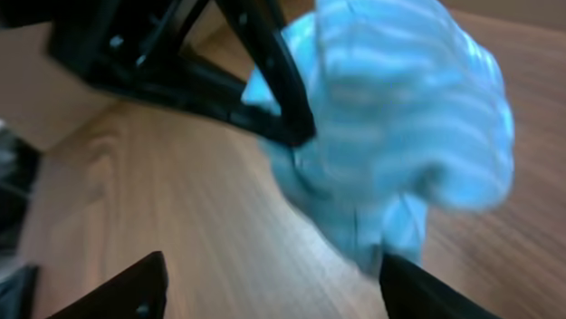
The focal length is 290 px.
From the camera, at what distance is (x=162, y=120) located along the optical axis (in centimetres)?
56.8

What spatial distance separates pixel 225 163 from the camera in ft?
1.364

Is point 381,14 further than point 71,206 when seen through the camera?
No

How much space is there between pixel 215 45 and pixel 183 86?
0.641 meters

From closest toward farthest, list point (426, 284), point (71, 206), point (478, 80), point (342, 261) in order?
1. point (426, 284)
2. point (478, 80)
3. point (342, 261)
4. point (71, 206)

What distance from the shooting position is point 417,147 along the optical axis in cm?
8.2

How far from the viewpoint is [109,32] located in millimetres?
85

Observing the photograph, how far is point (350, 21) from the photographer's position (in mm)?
86

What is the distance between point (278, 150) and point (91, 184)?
545 mm

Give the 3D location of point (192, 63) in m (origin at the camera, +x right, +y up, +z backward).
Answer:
(-0.035, 0.037, -0.114)

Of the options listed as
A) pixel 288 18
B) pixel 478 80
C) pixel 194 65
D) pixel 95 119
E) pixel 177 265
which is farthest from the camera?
pixel 95 119

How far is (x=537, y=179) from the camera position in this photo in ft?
0.814

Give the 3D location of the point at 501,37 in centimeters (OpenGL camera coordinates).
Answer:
(26.9, 15.0, -36.0)

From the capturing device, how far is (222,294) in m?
0.296

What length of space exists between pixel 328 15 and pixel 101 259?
443 millimetres

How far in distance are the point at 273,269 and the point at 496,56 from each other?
0.353 m

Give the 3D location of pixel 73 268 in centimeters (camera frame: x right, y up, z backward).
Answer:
(-29.6, -15.4, -40.9)

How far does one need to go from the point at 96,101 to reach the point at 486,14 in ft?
2.617

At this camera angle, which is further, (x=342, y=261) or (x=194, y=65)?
(x=342, y=261)

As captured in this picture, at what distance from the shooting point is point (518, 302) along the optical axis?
0.674 feet

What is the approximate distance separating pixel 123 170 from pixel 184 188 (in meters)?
0.168

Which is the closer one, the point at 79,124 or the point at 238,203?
the point at 238,203

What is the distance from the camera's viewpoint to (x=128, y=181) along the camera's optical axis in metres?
0.486
